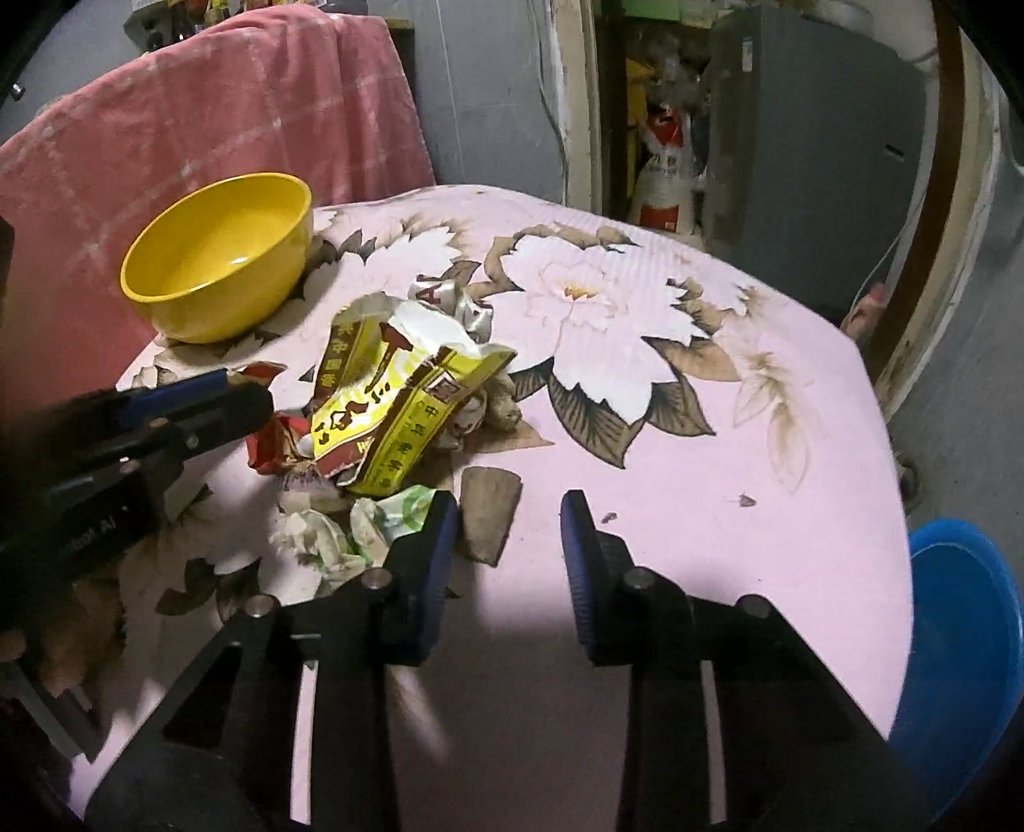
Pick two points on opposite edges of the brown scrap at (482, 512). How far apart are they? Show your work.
Physical size ≈ 3.1 cm
Edges: (468, 557), (496, 468)
Size in pixels = sqrt((496 - 468)^2 + (557 - 468)^2) = 93 px
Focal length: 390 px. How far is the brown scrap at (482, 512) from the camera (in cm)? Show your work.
Depth = focal length * physical size / size in pixels = 390 * 3.1 / 93 = 13.0 cm
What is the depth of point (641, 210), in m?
1.28
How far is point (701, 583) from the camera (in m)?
0.10
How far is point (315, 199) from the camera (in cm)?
33.8
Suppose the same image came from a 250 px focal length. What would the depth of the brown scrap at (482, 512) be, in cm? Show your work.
Depth = focal length * physical size / size in pixels = 250 * 3.1 / 93 = 8.3 cm
